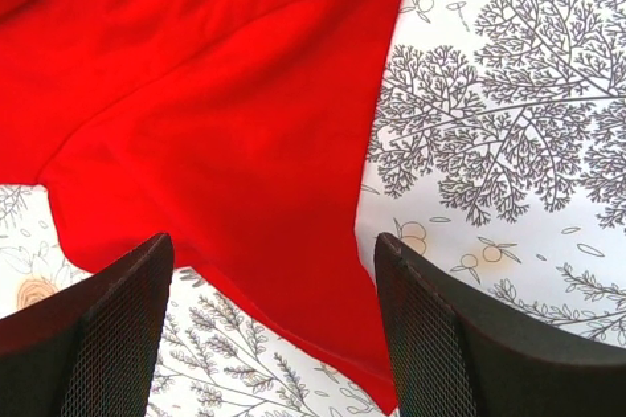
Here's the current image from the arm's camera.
the red cloth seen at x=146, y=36 lateral side relative to the gripper: left
forward reach from fingertips to the red cloth: 11 cm
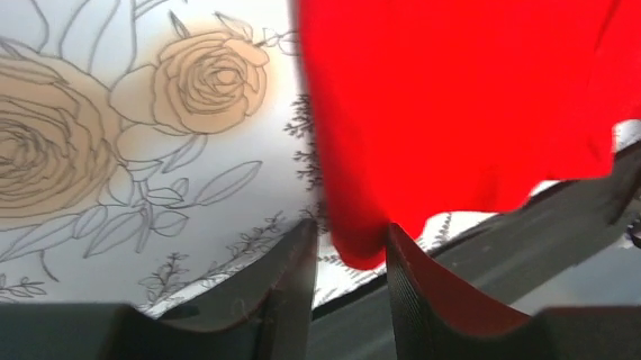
the red cloth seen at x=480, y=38 lateral side relative to the gripper: right
forward reach from fingertips to the red cloth: 3 cm
